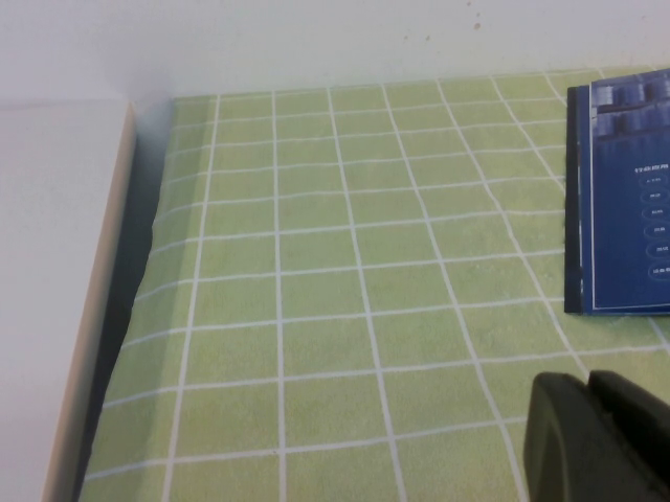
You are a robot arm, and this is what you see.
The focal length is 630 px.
the spot at (x=581, y=129) or the spot at (x=503, y=418) in front: spot at (x=503, y=418)
the spot at (x=320, y=185) distance from lens (centimeters): 46.8
larger camera distance the spot at (x=521, y=69) or the spot at (x=668, y=349): spot at (x=521, y=69)
